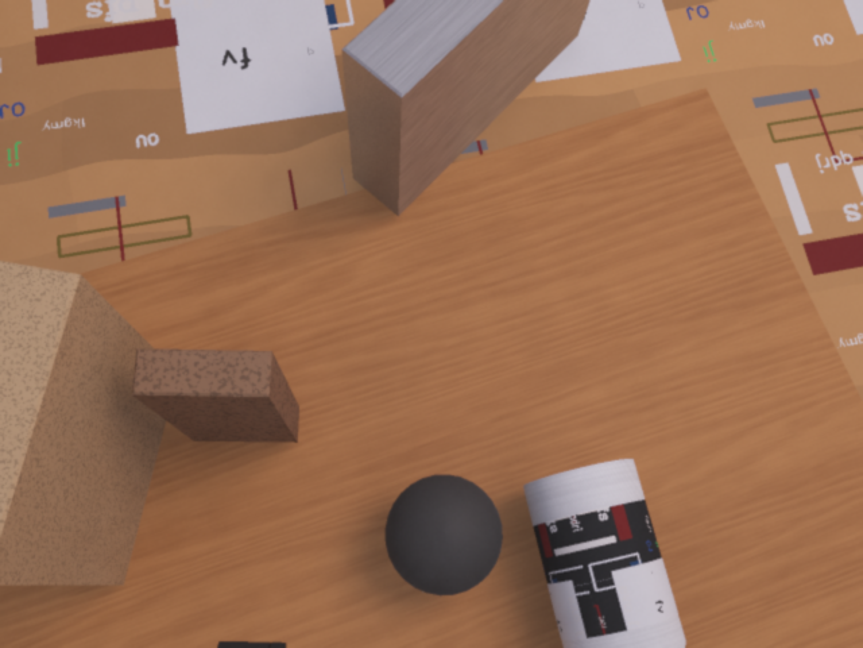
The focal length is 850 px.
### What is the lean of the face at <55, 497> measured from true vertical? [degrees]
0

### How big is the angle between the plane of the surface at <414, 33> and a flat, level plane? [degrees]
0

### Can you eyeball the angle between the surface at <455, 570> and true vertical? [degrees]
51

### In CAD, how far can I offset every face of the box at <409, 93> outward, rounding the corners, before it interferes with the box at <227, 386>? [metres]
0.092

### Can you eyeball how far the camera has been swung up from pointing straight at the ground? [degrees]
17

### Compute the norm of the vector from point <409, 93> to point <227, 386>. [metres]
0.112

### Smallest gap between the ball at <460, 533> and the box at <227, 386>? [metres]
0.046

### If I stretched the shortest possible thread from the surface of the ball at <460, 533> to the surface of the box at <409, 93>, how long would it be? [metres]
0.114

